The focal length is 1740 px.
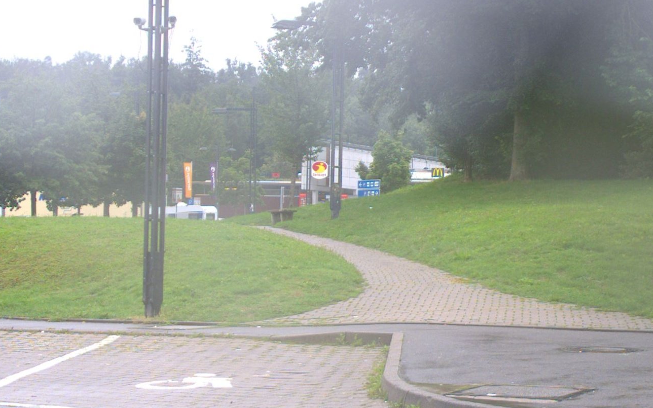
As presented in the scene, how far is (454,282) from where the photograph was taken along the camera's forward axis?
2683 centimetres

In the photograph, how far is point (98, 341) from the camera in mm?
20253

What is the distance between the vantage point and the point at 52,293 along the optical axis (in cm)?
2669

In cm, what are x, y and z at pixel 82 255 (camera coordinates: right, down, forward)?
(-402, 83, 2849)

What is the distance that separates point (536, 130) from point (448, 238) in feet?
40.5

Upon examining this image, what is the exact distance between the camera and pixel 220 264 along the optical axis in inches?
1051

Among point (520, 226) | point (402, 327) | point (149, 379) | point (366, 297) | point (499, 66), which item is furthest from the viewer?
point (499, 66)

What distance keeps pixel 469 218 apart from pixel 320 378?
21826 millimetres

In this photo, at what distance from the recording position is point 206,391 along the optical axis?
49.7 feet

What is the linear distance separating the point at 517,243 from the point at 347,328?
436 inches

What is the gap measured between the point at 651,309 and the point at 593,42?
96.6ft

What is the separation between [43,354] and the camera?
1910 cm

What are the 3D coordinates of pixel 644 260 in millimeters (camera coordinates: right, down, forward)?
(5105, 907, 27978)

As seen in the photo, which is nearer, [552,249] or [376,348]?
[376,348]

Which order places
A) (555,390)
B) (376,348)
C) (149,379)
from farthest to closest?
(376,348), (149,379), (555,390)

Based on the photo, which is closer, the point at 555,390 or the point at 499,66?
the point at 555,390

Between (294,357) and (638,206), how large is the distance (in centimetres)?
1831

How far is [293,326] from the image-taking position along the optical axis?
21570 millimetres

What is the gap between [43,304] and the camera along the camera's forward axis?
25.3 meters

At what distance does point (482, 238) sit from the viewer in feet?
108

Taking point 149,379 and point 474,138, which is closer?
point 149,379

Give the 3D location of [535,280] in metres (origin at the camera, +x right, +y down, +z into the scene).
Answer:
(3.13, 1.14, 26.05)

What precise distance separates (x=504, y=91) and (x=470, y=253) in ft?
54.0
